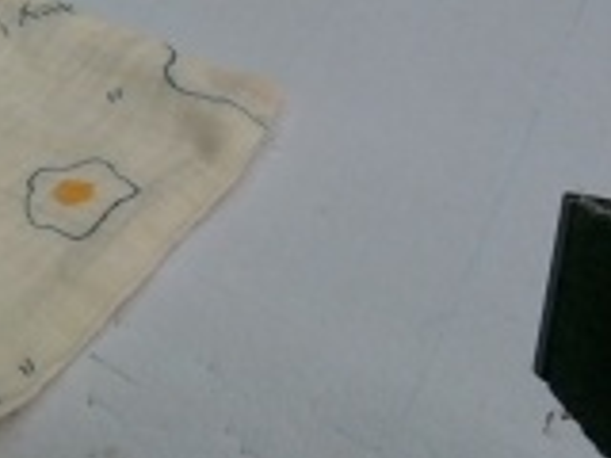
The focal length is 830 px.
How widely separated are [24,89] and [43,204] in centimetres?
4.8

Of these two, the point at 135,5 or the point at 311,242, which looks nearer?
the point at 311,242

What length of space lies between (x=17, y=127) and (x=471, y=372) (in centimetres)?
13.5

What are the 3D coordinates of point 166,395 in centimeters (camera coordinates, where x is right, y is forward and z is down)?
(-3.0, 17.9, 3.6)

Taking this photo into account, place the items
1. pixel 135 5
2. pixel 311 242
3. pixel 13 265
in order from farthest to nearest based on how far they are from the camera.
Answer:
1. pixel 135 5
2. pixel 311 242
3. pixel 13 265

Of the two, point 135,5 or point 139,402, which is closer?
point 139,402

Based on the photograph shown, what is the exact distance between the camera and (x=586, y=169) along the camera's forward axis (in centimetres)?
24.7

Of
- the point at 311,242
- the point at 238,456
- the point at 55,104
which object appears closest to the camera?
the point at 238,456

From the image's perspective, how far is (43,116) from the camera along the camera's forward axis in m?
0.231

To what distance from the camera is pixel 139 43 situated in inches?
10.19

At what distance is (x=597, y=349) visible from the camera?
0.097 m

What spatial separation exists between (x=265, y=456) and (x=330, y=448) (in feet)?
0.045

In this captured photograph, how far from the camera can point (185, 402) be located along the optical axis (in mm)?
179

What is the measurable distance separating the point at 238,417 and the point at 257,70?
11.9 centimetres

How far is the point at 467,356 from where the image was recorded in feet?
0.653

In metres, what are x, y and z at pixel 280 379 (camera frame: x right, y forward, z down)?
(-0.006, 0.187, 0.033)

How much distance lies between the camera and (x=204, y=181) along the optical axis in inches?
8.78

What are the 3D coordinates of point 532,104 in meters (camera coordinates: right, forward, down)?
(0.065, 0.263, -0.037)

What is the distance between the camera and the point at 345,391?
7.38 inches

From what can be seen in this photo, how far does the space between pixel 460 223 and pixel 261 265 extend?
5.4 centimetres

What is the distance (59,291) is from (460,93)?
0.448 ft

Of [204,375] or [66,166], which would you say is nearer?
[204,375]

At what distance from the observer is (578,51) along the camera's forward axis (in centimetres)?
28.5
